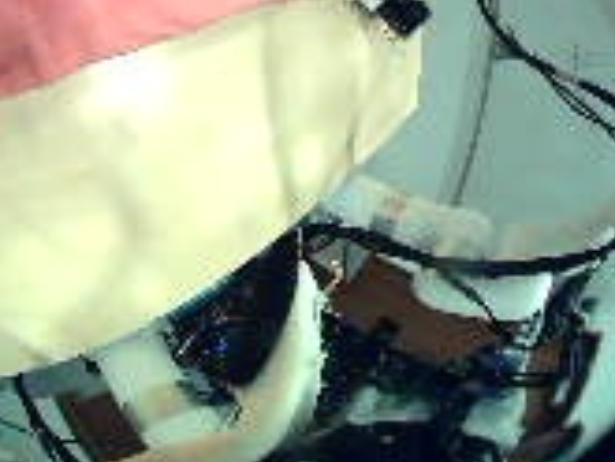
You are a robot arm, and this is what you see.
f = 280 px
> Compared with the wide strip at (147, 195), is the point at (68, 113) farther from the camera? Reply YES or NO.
NO
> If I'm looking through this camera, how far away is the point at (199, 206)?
It's about 30.0 centimeters away.
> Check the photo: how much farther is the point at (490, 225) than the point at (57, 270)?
Depth difference is 24.2 centimeters.
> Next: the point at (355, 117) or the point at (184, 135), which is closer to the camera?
The point at (184, 135) is closer.
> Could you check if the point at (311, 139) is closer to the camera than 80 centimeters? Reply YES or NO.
YES
